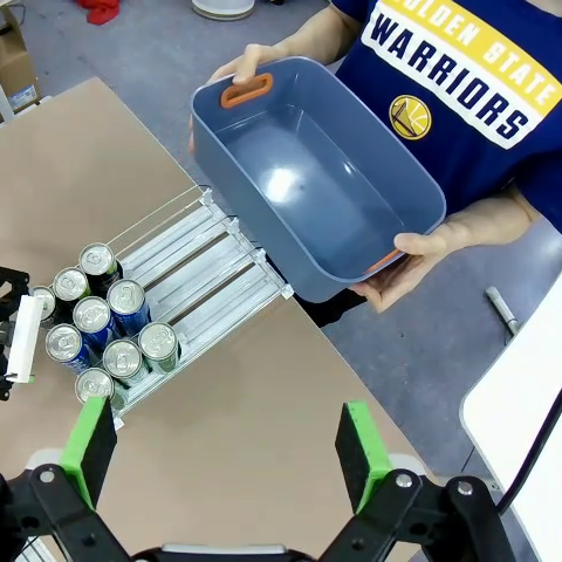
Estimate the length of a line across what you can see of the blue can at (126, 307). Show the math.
Physical size ≈ 4.8 cm
Endpoints: (113, 313), (146, 300)
Size in pixels = sqrt((146 - 113)^2 + (313 - 300)^2) = 35 px
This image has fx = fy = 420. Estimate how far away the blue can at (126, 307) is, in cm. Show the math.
Distance = focal length * physical size / size in pixels = 420 * 4.8 / 35 = 57.6 cm
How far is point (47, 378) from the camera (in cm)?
65.4
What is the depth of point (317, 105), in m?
0.55
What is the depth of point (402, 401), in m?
1.62
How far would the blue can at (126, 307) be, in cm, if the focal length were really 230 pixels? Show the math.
Distance = focal length * physical size / size in pixels = 230 * 4.8 / 35 = 31.5 cm
